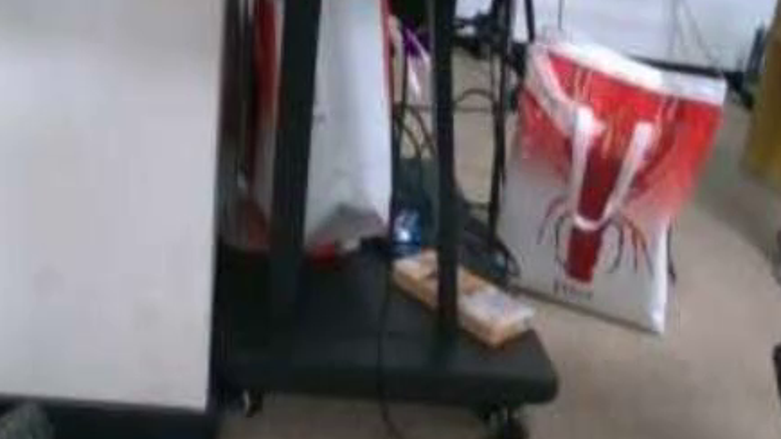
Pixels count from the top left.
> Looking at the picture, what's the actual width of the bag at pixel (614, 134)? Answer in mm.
259
